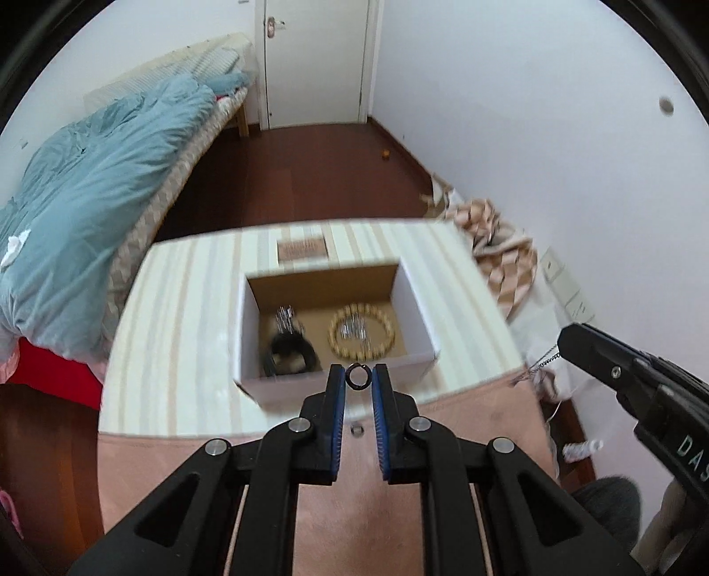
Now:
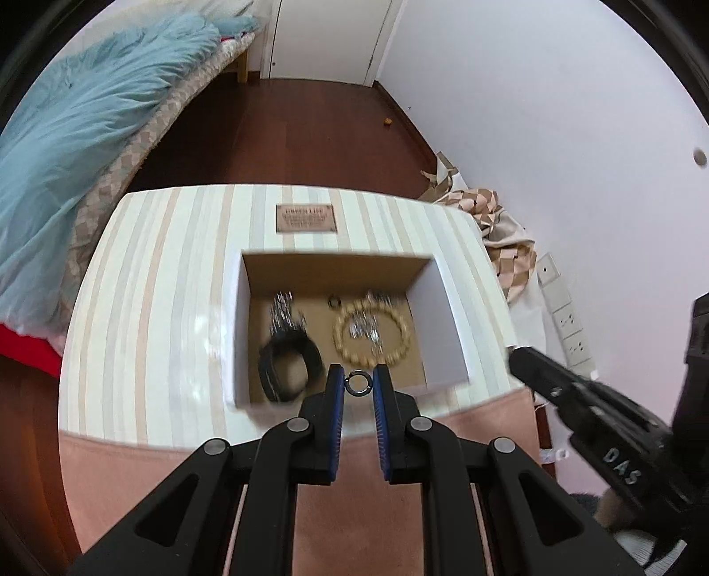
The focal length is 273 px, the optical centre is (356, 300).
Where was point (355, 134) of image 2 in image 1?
[355, 171]
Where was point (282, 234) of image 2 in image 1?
[283, 262]
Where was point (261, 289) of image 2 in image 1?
[267, 307]
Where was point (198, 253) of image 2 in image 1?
[216, 287]
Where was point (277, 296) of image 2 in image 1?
[279, 309]
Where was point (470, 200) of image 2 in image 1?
[465, 213]
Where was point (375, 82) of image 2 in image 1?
[369, 118]
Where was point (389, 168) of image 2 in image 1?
[392, 198]
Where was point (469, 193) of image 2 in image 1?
[464, 207]
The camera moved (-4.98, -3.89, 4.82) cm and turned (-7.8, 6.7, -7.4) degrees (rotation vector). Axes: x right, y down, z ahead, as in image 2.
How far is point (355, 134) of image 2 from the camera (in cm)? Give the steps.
In image 1: (355, 171)
Lens distortion: too large to triangulate
Depth by eye ≈ 126.4 cm
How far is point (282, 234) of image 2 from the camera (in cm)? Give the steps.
In image 1: (283, 262)
Lens distortion: small
Without the rotation = (283, 262) rotated by (7.8, -6.7, 7.4) degrees = (253, 209)
Disparity in x = 253 − 282 = -29 px
Pixels from centre = 253 − 356 = -103 px
Depth = (focal length × move right − pixels from centre × move ahead) / disparity = (273 × (-4.98) − (-103) × 4.82) / (-29) = (-1359.54 − (-496.46)) / (-29) = -863.08 / (-29) = 29.8 cm
